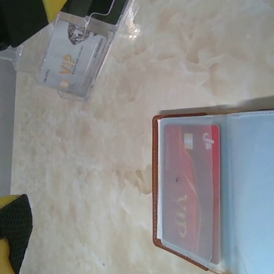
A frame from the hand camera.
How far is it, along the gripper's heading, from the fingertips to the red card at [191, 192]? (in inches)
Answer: 3.2 in
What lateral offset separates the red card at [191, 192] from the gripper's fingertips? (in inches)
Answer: 0.7 in right
